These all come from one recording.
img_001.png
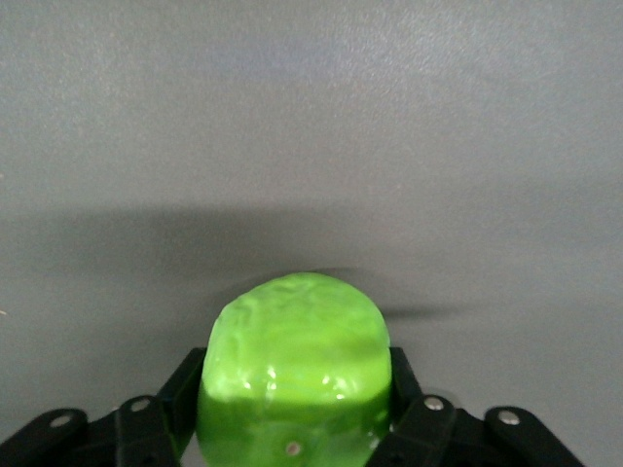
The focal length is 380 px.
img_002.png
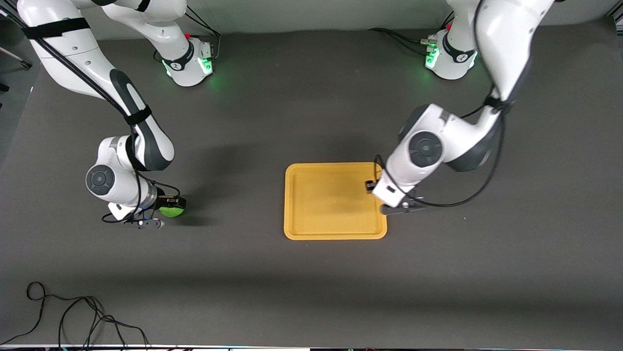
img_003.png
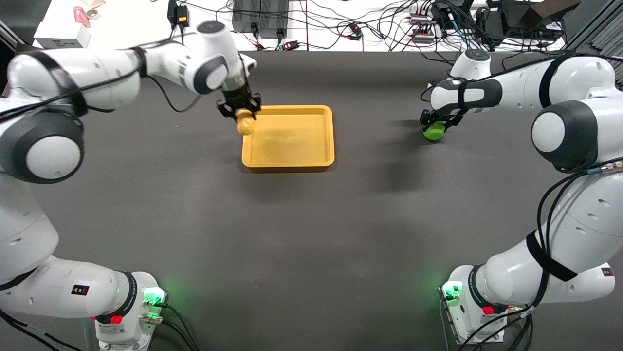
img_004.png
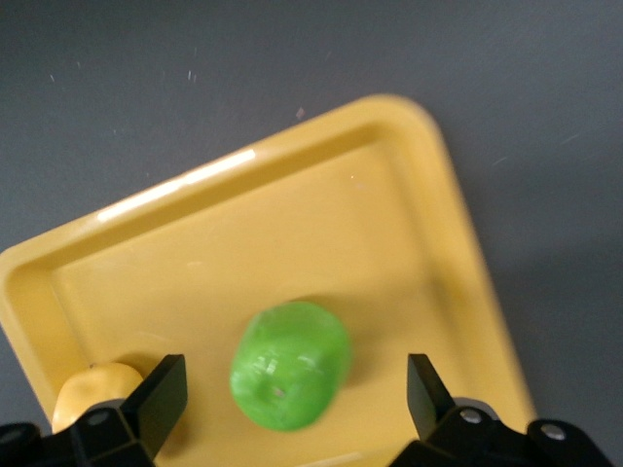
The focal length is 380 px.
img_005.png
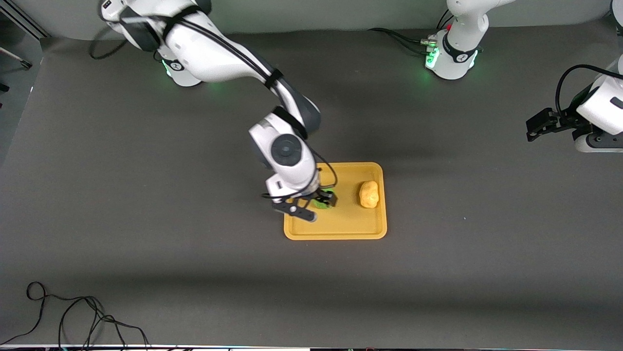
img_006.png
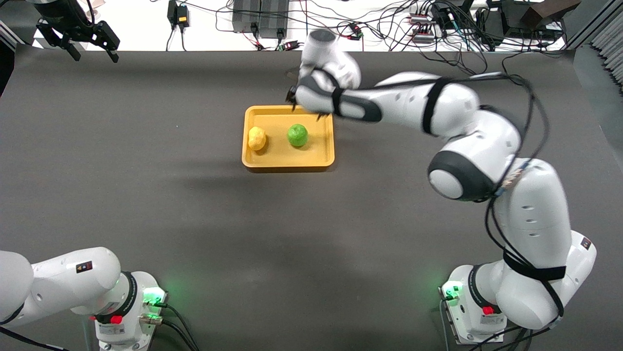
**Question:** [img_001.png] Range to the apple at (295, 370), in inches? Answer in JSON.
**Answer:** {"answer_in": 4.4}

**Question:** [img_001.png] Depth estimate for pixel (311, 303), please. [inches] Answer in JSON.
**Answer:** {"answer_in": 5.1}

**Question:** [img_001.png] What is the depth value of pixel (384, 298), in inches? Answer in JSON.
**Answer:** {"answer_in": 6.6}

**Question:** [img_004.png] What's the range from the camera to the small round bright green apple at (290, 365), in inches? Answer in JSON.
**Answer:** {"answer_in": 8.4}

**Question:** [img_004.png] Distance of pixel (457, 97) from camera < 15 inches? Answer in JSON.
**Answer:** {"answer": true}

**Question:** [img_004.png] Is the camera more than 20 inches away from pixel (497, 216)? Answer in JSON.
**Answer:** {"answer": false}

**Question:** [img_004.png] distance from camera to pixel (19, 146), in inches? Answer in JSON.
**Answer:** {"answer_in": 11.2}

